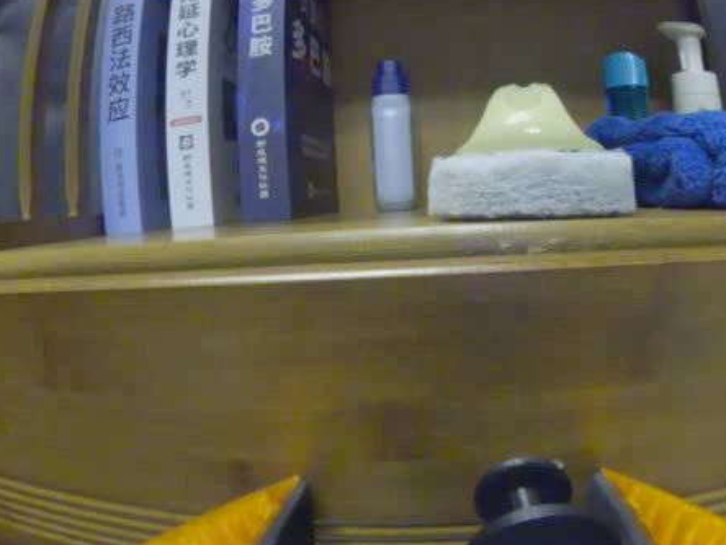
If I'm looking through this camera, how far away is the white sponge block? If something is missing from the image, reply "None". Approx. 6.3 inches
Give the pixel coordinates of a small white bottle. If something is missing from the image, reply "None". (393, 138)
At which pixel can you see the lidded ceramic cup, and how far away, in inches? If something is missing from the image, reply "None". None
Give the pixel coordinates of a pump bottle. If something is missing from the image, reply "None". (692, 69)
